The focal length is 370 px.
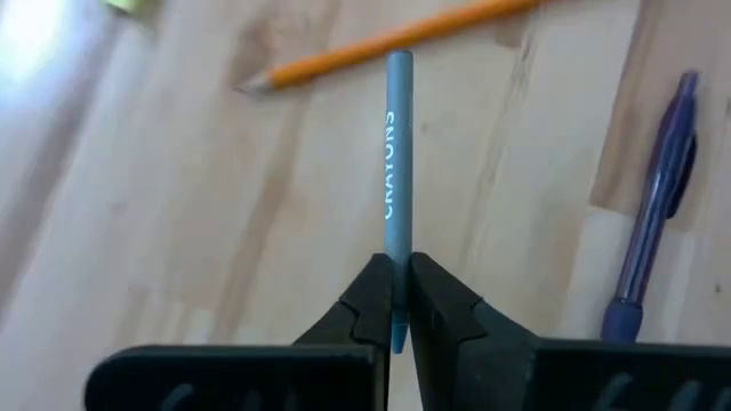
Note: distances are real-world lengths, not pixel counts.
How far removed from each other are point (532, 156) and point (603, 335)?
0.242ft

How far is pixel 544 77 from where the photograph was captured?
0.155 meters

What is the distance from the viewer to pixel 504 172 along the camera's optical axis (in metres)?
0.151

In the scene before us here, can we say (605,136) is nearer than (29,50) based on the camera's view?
Yes

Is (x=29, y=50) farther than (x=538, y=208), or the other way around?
(x=29, y=50)

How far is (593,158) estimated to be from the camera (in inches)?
5.88

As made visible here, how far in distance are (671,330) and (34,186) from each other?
0.269 meters

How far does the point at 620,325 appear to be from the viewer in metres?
0.137

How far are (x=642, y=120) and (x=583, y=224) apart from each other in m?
0.051

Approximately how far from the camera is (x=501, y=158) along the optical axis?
151 mm

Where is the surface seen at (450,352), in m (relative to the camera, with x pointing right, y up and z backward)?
(0.014, -0.024, -0.063)

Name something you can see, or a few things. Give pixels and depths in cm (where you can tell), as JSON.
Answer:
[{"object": "pale wood-grain bench", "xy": [171, 228], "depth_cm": 15.6}, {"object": "grey crayon", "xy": [395, 171], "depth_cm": 9.8}, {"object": "orange pencil", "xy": [388, 43]}, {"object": "purple pen", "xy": [653, 206], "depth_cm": 14.4}]

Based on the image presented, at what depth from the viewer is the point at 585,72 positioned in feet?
0.506

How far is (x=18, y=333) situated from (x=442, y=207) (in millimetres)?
184

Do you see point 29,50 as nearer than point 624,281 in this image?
No

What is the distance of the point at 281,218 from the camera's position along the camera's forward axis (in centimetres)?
15.3

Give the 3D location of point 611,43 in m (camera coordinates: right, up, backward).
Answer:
(0.103, 0.070, -0.155)

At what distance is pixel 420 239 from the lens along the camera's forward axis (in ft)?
0.489
